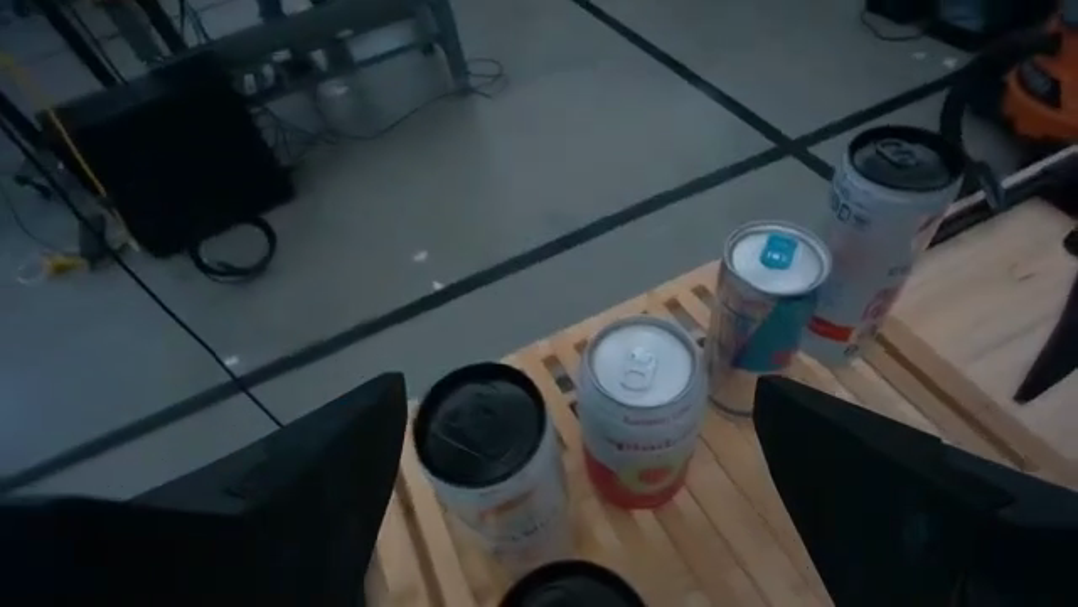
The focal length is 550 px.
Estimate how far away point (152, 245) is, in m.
1.95
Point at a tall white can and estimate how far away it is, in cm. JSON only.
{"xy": [883, 220], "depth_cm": 27.3}
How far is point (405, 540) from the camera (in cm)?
33.1
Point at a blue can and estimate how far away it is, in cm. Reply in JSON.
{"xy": [773, 312], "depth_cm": 26.8}
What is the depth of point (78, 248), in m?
2.14
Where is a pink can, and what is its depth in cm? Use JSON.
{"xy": [640, 405], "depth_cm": 24.4}
